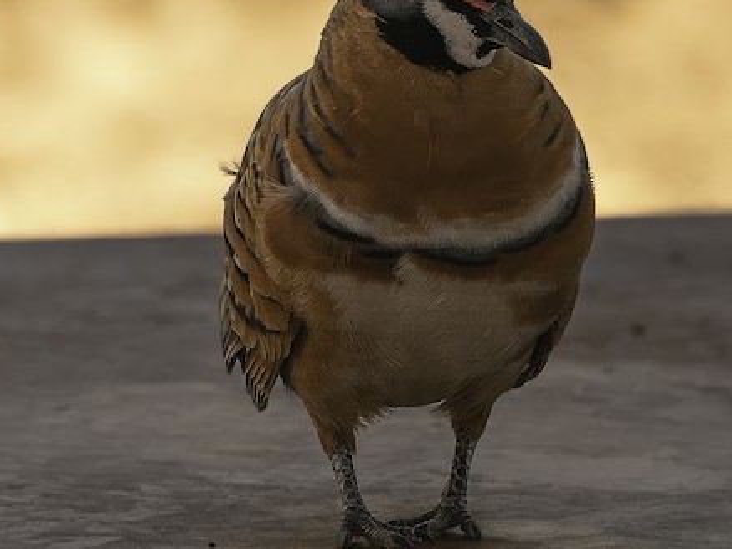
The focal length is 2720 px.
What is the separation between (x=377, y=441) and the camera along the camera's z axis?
5.17m

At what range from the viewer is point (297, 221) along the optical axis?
4.03m

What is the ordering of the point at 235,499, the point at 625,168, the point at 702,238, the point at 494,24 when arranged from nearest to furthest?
the point at 494,24 → the point at 235,499 → the point at 702,238 → the point at 625,168

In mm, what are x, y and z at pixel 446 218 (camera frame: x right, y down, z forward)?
(115, -81, 3917)

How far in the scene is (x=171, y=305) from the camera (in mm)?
6270

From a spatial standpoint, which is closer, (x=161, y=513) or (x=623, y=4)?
(x=161, y=513)

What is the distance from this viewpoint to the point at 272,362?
4268 mm

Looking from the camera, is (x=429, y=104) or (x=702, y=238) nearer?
(x=429, y=104)

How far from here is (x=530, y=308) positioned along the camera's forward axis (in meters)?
4.05

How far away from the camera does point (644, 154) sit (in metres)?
12.6

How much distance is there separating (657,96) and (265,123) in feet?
29.0

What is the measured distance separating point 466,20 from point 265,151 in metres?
0.46

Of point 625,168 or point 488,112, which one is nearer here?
point 488,112

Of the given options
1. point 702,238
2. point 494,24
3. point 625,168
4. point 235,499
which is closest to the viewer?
point 494,24

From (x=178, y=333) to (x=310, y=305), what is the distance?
6.27ft

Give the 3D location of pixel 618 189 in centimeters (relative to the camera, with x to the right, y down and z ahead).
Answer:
(115, -39, 1239)

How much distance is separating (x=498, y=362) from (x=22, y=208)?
319 inches

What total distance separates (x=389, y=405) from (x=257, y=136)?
1.55 ft

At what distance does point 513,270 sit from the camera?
3.99 metres

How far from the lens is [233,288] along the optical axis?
436 cm

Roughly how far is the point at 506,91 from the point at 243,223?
54cm

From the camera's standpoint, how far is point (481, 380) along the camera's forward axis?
4.15 m

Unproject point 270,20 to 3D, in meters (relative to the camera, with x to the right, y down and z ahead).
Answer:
(-0.46, -1.23, 13.24)
